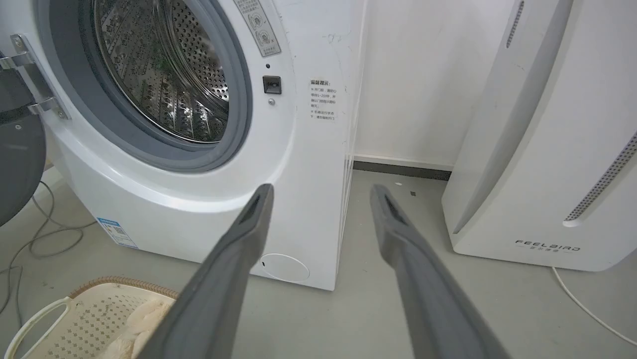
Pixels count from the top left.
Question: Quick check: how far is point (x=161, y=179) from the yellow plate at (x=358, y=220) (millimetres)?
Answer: The camera can't see the yellow plate from here.

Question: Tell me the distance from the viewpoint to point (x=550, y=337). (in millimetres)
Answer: Looks like 497 millimeters.

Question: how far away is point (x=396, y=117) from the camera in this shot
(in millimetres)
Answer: It's roughly 825 millimeters from the lens.

